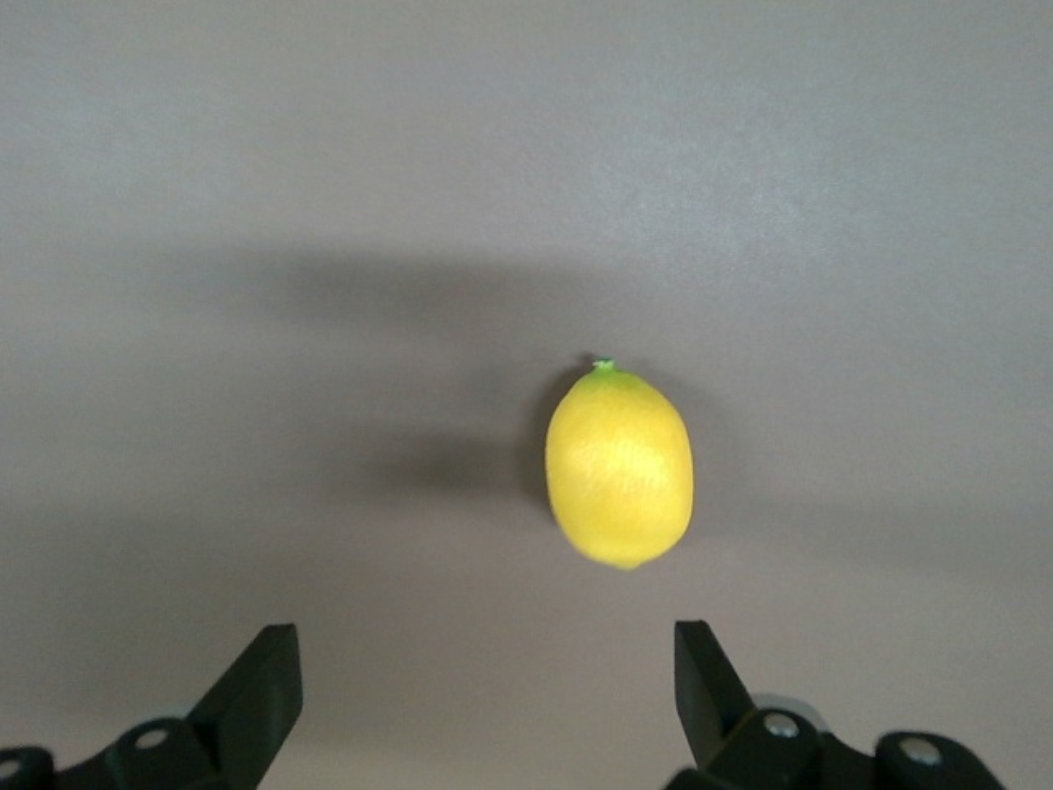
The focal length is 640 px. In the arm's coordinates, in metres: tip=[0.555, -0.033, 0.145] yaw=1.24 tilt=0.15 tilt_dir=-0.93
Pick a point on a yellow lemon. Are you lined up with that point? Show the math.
Yellow lemon: at (619, 468)
Spot straight below the gripper: (528, 460)
Offset right in the picture ≈ 0.037 m
Offset up in the picture ≈ 0.017 m
Picture right, in the arm's axes = (cos(yaw), sin(yaw)) = (cos(1.24), sin(1.24)) = (0.325, 0.946)
Picture up, in the arm's axes = (-sin(yaw), cos(yaw)) = (-0.946, 0.325)
Move = offset right × picture right + offset up × picture up = 0.037 × (0.325, 0.946) + 0.017 × (-0.946, 0.325) = (-0.004, 0.041) m
Target = tip + move = (0.555, -0.033) + (-0.004, 0.041) = (0.551, 0.008) m
Distance to move = √((-0.004)² + 0.041²) = 0.041 m
Lined up (within 0.02 m)? 0.041 ≥ 0.02, so no
